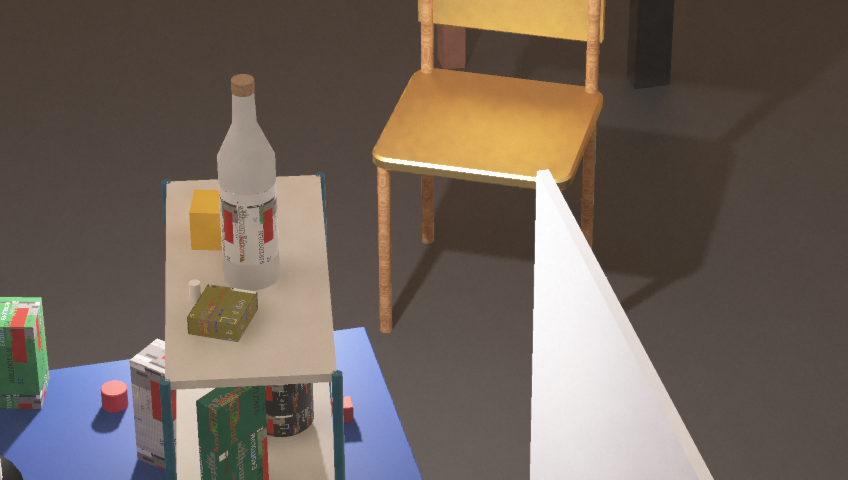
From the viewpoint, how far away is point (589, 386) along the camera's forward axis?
4181mm

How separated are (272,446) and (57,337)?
2.312 m

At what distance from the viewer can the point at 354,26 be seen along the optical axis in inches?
280.51

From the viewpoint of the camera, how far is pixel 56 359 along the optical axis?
5.828 metres

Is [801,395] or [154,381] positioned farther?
[801,395]

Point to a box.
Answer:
[222,313]

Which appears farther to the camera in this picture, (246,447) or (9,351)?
(9,351)

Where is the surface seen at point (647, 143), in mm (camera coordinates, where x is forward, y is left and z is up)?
(6601, -560, 242)

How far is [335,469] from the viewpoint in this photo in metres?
3.434

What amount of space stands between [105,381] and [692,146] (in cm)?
263.5

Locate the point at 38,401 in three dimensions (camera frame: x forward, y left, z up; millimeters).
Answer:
(4210, 616, -258)

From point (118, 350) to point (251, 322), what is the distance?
2450 mm

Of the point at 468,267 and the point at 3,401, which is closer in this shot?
the point at 3,401

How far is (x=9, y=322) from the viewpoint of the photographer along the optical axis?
414.4cm

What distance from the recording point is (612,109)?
22.125 ft

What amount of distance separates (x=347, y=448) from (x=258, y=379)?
79.8 centimetres

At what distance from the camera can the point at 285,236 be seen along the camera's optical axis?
362.6 cm

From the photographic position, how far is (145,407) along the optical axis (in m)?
4.038

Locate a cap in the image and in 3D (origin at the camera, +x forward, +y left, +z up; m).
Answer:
(194, 290), at (3.479, 0.303, -0.067)
